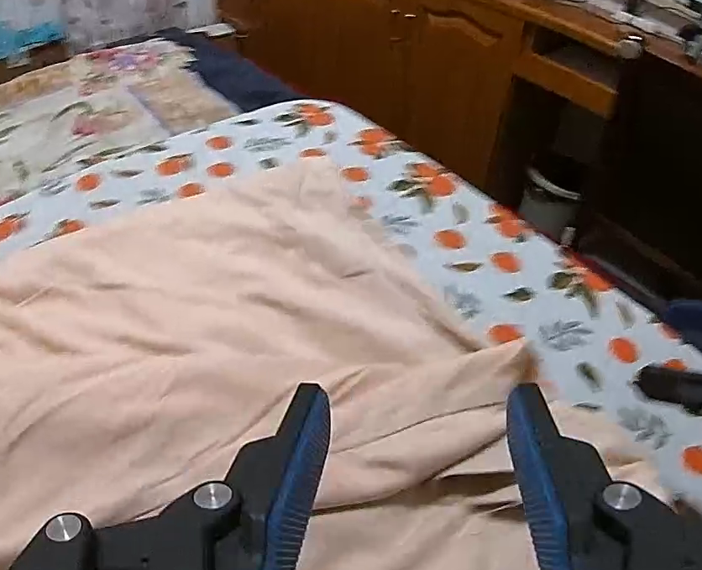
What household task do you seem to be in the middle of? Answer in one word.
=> Folding
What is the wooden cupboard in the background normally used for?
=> It is normally used for storing household things.
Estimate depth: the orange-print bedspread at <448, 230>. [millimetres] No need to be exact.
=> 354 millimetres
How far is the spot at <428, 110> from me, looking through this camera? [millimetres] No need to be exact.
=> 1431 millimetres
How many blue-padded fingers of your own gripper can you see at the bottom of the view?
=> There are two blue-padded gripper fingers at the bottom of the view.
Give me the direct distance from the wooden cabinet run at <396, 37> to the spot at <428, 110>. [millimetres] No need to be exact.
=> 241 millimetres
